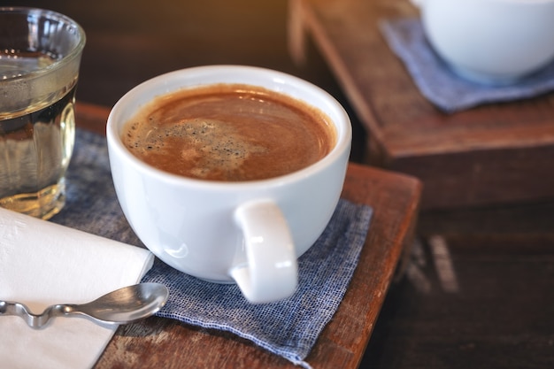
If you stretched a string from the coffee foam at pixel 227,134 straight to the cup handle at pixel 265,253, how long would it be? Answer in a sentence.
A string stretched from the coffee foam at pixel 227,134 to the cup handle at pixel 265,253 would measure 8.2 cm.

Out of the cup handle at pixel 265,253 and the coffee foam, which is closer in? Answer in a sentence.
Measured from the camera, the closer of the cup handle at pixel 265,253 and the coffee foam is the cup handle.

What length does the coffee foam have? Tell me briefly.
Lengthwise, the coffee foam comes in at around 8.7 cm.

